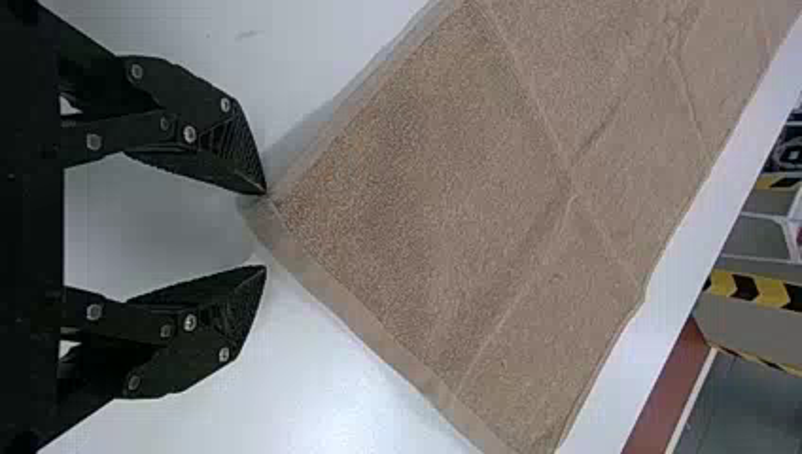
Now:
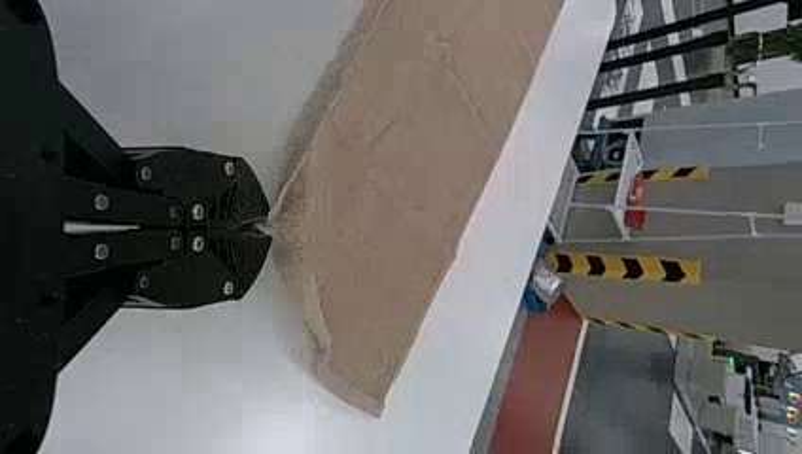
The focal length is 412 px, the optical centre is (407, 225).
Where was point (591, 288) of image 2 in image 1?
[732, 313]
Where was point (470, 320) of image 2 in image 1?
[618, 345]
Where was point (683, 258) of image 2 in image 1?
out of view
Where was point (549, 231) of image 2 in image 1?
hidden
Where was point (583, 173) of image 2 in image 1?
hidden
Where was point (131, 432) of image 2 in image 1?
[163, 439]
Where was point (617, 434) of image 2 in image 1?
out of view
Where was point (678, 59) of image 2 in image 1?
out of view
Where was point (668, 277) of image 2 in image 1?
out of view
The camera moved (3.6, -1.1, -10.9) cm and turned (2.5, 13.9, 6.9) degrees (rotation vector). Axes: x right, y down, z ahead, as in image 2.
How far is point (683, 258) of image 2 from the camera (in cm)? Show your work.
Same point in image 1: out of view, so can't triangulate
Depth by eye ~ 207.7 cm
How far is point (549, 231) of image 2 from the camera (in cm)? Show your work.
Same point in image 1: hidden, so can't triangulate
Depth by eye ~ 255.3 cm
